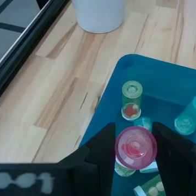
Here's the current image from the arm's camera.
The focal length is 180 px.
Input: Let me know the depth of the pink bottle at <136, 147>. Report lengths in centimetres.
Output: 9.3 cm
